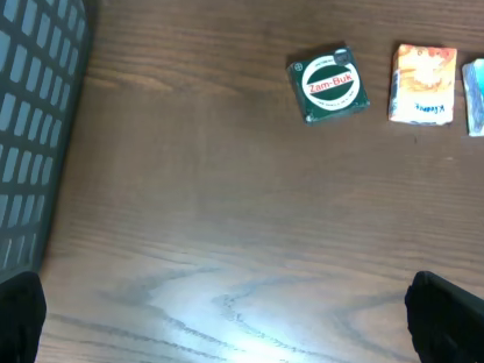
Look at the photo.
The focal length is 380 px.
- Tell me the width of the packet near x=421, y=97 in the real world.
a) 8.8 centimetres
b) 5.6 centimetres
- b
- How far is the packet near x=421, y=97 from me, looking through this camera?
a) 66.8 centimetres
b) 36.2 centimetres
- b
